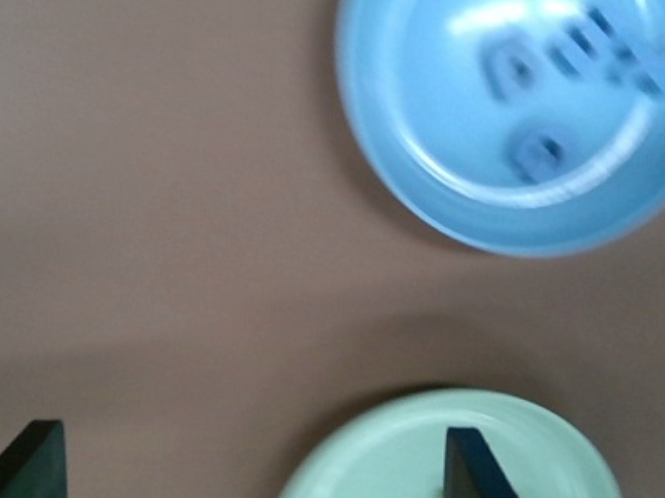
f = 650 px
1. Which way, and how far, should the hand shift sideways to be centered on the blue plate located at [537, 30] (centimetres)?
right 13.2 centimetres
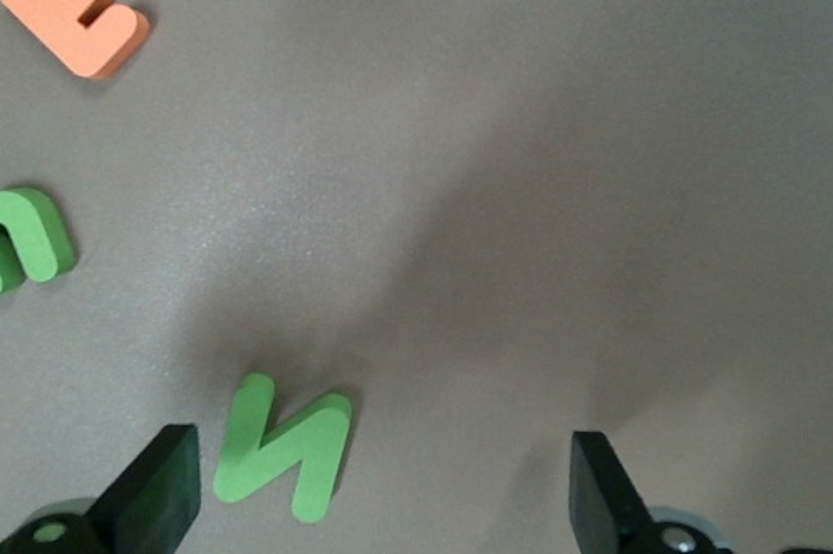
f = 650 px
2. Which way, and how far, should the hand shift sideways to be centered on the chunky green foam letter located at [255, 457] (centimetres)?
left 3.3 centimetres
